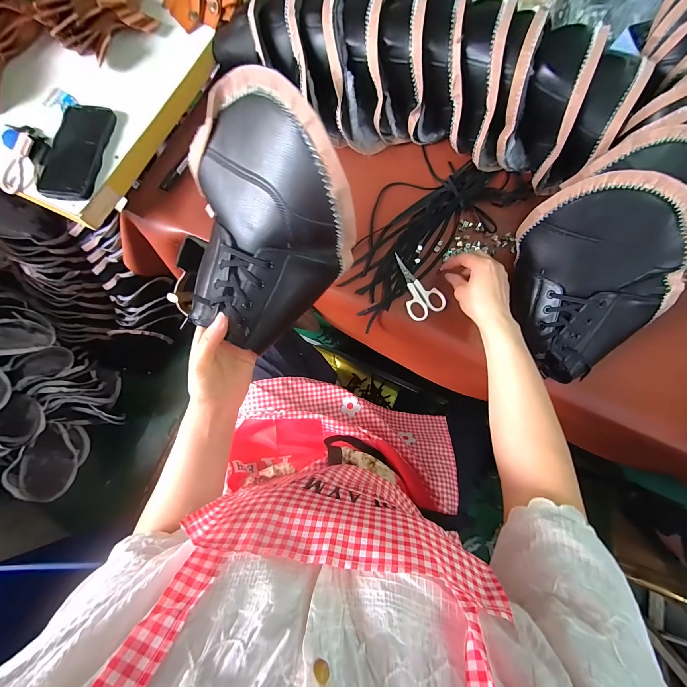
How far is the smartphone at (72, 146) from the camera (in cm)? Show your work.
Edges: (92, 105), (60, 200)
True size parallel to the image plane: about 15.8 cm
Size in the image = sqrt((92 - 60)^2 + (200 - 105)^2) = 100 px
Focal length: about 300 px
Depth = focal length * true size / size in the image = 300 * 15.8 / 100 = 47.4 cm
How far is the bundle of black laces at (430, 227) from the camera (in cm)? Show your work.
Edges: (359, 314), (530, 183)
True size parallel to the image plane: about 36.4 cm
Size in the image = sqrt((530 - 359)^2 + (314 - 183)^2) = 215 px
Depth = focal length * true size / size in the image = 300 * 36.4 / 215 = 50.8 cm
